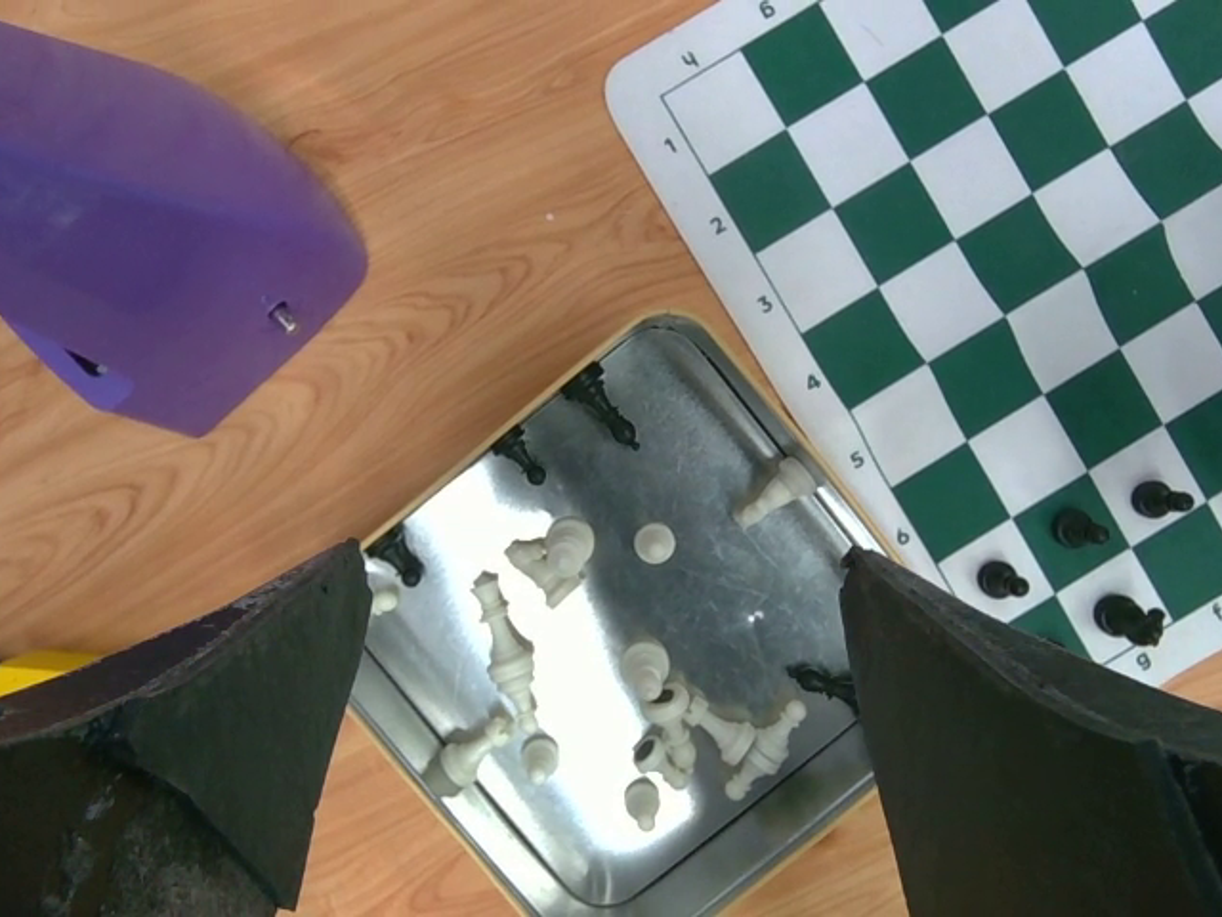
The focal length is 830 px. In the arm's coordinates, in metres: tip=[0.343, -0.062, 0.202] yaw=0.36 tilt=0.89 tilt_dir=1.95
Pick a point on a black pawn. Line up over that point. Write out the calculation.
Black pawn: at (1156, 501)
Going straight down, the gripper lands at: (616, 511)
Error right in the picture ≈ 0.219 m
Error up in the picture ≈ 0.007 m
Picture right, in the arm's axes = (cos(yaw), sin(yaw)) = (cos(0.36), sin(0.36)) = (0.936, 0.352)
Picture up, in the arm's axes = (-sin(yaw), cos(yaw)) = (-0.352, 0.936)
Move = error right · picture right + error up · picture up = 0.219 · (0.936, 0.352) + 0.007 · (-0.352, 0.936) = (0.203, 0.084) m
Target = tip + move = (0.343, -0.062) + (0.203, 0.084) = (0.546, 0.022) m
Distance to move = √(0.203² + 0.084²) = 0.220 m
Lined up before the move (within 0.02 m)? 0.220 ≥ 0.02, so no
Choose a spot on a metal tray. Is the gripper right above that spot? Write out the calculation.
Metal tray: at (736, 602)
Going straight down, the gripper lands at: (616, 511)
Error right in the picture ≈ 0.048 m
Error up in the picture ≈ -0.036 m
Picture right, in the arm's axes = (cos(yaw), sin(yaw)) = (cos(0.36), sin(0.36)) = (0.936, 0.352)
Picture up, in the arm's axes = (-sin(yaw), cos(yaw)) = (-0.352, 0.936)
Move = error right · picture right + error up · picture up = 0.048 · (0.936, 0.352) + (-0.036) · (-0.352, 0.936) = (0.058, -0.017) m
Target = tip + move = (0.343, -0.062) + (0.058, -0.017) = (0.401, -0.079) m
Distance to move = √(0.058² + (-0.017)²) = 0.060 m
Lined up (within 0.02 m)? 0.060 ≥ 0.02, so no
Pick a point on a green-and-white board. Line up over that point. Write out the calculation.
Green-and-white board: at (1039, 209)
Going straight down, the gripper lands at: (616, 511)
Error right in the picture ≈ 0.171 m
Error up in the picture ≈ 0.126 m
Picture right, in the arm's axes = (cos(yaw), sin(yaw)) = (cos(0.36), sin(0.36)) = (0.936, 0.352)
Picture up, in the arm's axes = (-sin(yaw), cos(yaw)) = (-0.352, 0.936)
Move = error right · picture right + error up · picture up = 0.171 · (0.936, 0.352) + 0.126 · (-0.352, 0.936) = (0.116, 0.178) m
Target = tip + move = (0.343, -0.062) + (0.116, 0.178) = (0.459, 0.116) m
Distance to move = √(0.116² + 0.178²) = 0.212 m
Lined up before the move (within 0.02 m)? 0.212 ≥ 0.02, so no
